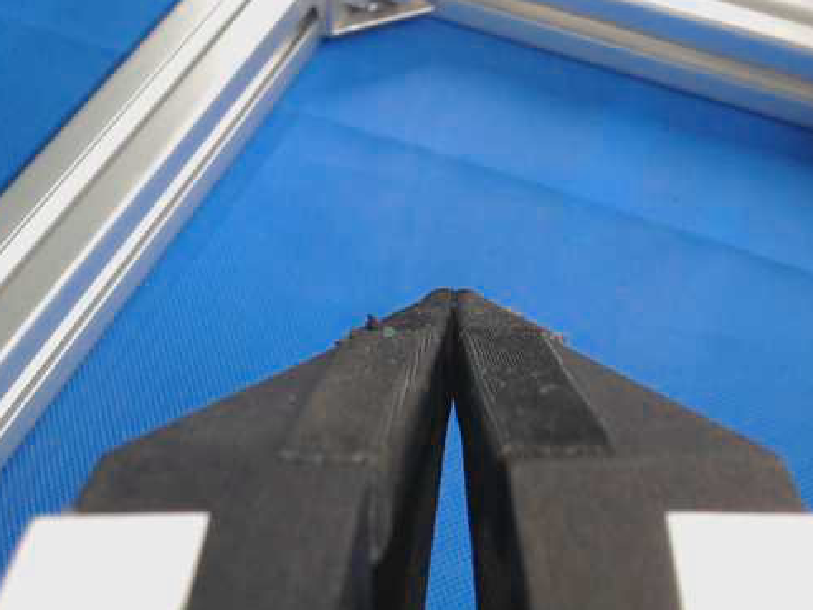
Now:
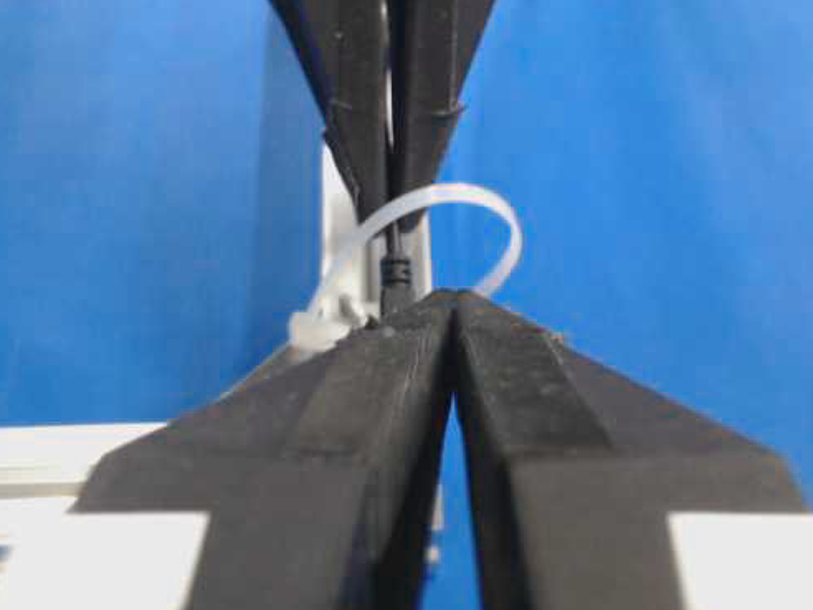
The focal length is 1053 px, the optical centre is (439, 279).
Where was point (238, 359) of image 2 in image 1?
out of view
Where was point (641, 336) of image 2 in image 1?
out of view
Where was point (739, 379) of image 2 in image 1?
out of view
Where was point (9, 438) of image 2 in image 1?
out of view
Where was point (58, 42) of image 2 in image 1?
hidden
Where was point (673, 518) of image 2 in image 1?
on the gripper
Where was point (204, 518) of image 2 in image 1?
on the gripper
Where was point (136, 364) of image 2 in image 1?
out of view
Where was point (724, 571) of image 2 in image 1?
on the gripper
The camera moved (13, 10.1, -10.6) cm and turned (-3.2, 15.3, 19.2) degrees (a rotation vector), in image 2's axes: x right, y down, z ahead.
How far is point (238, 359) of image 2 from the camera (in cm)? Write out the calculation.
Match in image 1: out of view, so can't triangulate
Depth: about 29.4 cm
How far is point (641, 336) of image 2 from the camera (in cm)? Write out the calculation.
Match in image 1: out of view, so can't triangulate
Depth: about 30.7 cm
